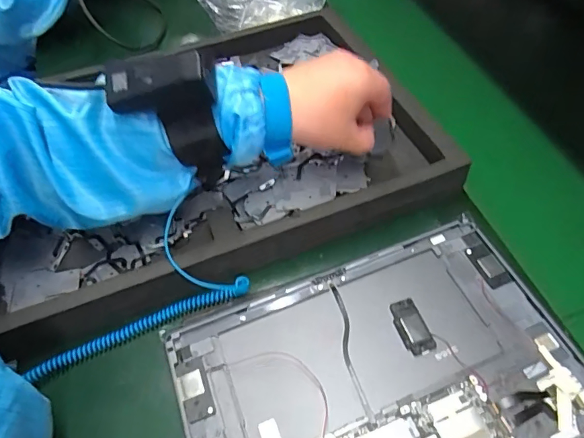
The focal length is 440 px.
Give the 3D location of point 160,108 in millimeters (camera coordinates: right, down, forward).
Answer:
(-87, -73, 299)

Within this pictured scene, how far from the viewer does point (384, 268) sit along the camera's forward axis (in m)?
0.344

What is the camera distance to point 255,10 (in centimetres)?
55.0

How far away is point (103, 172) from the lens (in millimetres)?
312

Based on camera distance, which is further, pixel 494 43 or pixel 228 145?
pixel 494 43

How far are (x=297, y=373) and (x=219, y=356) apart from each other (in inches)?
2.21

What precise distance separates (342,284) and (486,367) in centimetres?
11.4

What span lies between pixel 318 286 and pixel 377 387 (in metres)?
0.084

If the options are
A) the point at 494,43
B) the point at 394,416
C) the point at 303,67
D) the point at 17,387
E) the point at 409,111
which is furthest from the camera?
the point at 494,43

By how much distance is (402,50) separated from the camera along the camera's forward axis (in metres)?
0.608

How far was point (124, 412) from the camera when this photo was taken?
30.1 cm

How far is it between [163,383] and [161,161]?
0.159 metres

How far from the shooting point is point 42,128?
0.993ft

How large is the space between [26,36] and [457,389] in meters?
0.601

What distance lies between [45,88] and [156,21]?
1.233ft

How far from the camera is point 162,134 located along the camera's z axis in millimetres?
313

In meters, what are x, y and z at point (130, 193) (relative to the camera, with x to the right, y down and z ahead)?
(-0.114, -0.018, 0.320)

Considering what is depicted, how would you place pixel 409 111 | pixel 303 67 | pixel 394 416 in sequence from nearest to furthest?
1. pixel 394 416
2. pixel 303 67
3. pixel 409 111

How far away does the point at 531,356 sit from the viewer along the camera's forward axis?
0.294m

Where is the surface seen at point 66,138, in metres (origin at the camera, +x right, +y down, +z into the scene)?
(-0.151, -0.054, 0.303)

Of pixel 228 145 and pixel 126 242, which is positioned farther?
pixel 126 242

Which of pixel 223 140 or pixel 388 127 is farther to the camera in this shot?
pixel 388 127

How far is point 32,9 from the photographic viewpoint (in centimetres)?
52.8
